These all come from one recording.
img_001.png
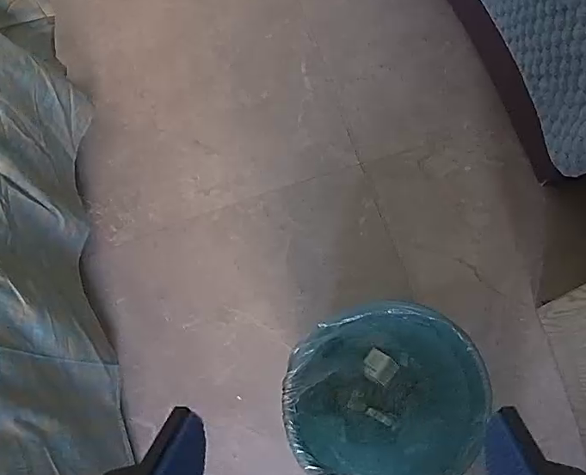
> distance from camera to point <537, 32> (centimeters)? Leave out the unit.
65.7
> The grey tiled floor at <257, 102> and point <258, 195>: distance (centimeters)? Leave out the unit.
19.1
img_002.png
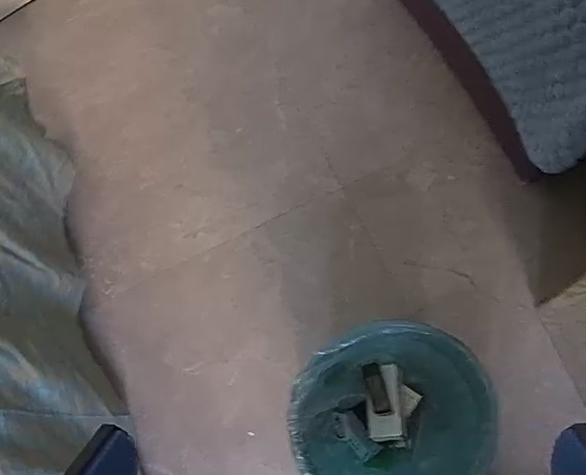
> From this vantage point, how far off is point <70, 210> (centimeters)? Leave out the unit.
98.6
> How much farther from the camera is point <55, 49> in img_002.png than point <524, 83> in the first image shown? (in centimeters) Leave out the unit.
37.8
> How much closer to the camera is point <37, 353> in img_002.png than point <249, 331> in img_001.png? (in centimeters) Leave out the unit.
21.2
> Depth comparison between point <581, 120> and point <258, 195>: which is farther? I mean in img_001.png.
point <258, 195>
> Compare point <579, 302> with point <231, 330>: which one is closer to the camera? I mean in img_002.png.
point <579, 302>
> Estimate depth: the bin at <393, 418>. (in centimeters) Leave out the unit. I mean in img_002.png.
71.4
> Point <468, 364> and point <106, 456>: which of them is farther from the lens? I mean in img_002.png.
point <468, 364>
